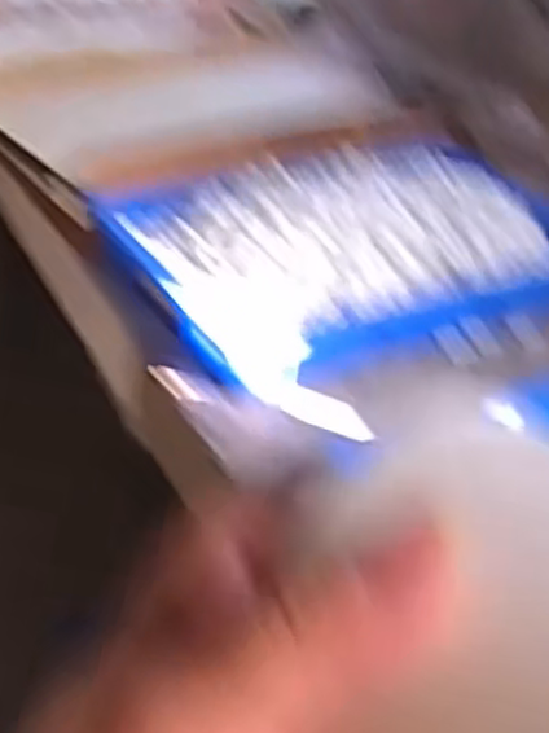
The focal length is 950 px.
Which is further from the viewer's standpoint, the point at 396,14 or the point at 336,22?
the point at 336,22

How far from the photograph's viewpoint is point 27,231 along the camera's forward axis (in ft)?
4.669

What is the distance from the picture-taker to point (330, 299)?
3.443 ft

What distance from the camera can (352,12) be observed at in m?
1.960

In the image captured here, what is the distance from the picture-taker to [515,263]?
114.1 centimetres

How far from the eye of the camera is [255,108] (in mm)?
1469

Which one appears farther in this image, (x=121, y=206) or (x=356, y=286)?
(x=121, y=206)

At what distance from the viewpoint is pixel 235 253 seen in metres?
1.047

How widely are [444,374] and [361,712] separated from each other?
0.991 metres

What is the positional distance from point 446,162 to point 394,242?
0.254 meters

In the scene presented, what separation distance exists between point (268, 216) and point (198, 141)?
300 mm

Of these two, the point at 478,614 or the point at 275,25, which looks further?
the point at 275,25

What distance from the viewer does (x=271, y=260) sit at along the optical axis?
3.527 ft

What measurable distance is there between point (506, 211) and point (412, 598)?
1.147 meters

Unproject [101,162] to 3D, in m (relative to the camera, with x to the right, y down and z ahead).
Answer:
(-0.221, -0.260, 1.281)

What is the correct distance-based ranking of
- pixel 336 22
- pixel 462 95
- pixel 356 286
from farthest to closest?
pixel 336 22, pixel 462 95, pixel 356 286

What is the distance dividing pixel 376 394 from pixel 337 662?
3.160ft

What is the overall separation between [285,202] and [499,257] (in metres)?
0.262

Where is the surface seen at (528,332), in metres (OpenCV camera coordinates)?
(0.307, -0.041, 1.135)

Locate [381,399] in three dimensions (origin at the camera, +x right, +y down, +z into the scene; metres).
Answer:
(0.125, 0.039, 1.100)

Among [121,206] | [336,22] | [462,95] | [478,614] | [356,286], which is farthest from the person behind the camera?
[336,22]

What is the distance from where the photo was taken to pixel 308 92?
1541 mm

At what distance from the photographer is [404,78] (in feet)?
6.085
